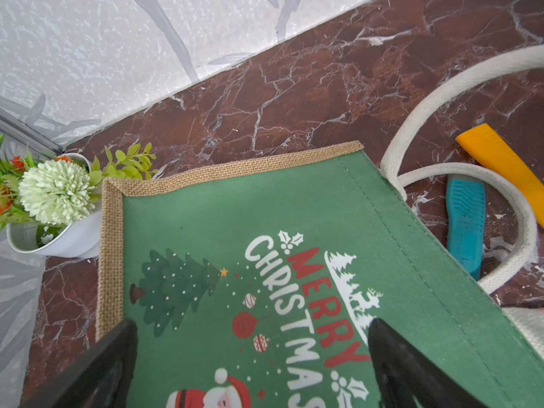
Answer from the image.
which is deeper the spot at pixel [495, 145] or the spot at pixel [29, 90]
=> the spot at pixel [29, 90]
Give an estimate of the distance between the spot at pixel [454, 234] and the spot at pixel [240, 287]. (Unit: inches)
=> 9.4 in
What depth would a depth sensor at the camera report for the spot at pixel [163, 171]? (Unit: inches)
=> 15.7 in
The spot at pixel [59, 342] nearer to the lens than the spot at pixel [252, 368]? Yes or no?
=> no
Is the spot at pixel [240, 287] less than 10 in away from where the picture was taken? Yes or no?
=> yes
